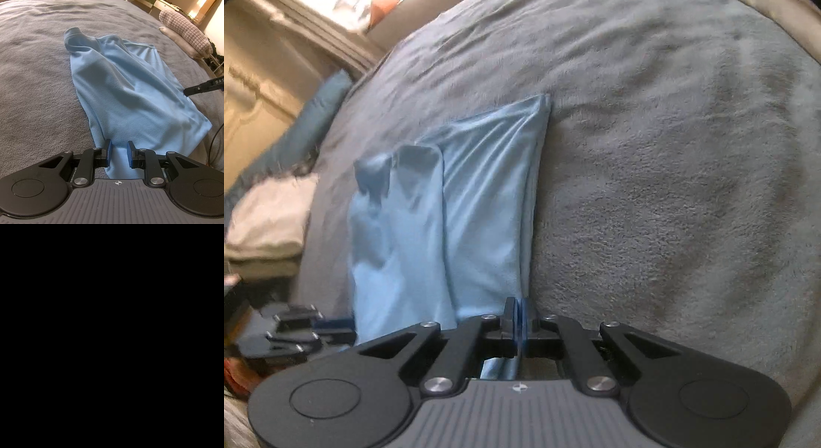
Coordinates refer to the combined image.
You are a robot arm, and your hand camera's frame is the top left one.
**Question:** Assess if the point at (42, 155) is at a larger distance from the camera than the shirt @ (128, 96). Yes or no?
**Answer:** No

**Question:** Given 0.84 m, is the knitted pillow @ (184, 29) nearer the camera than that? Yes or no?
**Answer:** Yes

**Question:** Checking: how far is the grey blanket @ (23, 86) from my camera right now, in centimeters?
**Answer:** 14.8 cm

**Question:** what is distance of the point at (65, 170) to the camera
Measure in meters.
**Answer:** 0.073 m

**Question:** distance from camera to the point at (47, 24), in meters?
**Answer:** 0.225 m

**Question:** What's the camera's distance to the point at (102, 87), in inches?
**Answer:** 6.8 in

